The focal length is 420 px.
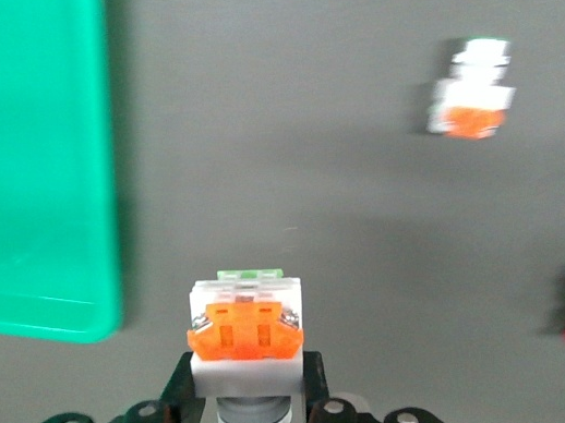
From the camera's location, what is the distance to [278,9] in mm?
289

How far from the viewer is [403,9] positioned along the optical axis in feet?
0.942

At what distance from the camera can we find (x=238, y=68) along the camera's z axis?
0.305 meters

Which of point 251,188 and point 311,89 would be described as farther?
point 251,188

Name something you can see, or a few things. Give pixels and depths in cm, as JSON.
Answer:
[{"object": "orange block", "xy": [245, 334], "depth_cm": 13.6}]

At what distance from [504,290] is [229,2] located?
12.65 inches

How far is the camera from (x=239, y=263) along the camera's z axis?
1.206 feet

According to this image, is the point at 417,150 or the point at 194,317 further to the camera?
the point at 417,150

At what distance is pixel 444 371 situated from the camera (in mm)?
407

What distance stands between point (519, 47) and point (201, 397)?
300 mm

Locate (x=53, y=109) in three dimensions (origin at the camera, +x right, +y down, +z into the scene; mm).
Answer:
(-172, -77, 319)

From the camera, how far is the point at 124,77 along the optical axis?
0.309 meters

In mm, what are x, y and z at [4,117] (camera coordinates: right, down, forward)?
(-212, -72, 323)

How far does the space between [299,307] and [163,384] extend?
1.128 ft

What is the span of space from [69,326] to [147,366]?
91mm

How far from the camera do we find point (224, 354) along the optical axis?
13.7 cm

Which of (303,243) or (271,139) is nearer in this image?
(271,139)

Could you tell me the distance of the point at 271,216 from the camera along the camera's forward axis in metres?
0.349
